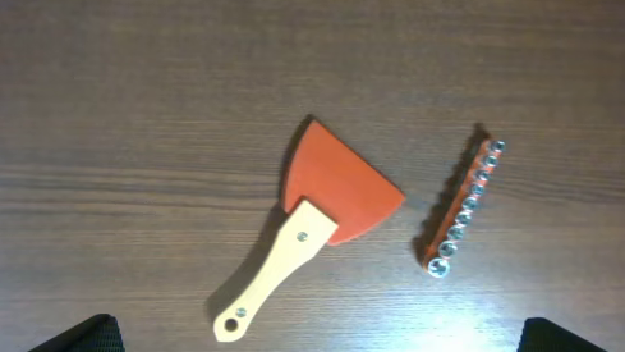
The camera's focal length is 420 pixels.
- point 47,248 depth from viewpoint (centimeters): 31.8
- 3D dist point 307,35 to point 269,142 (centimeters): 9.0
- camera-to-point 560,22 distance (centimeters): 35.0
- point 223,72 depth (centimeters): 32.5
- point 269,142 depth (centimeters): 33.0
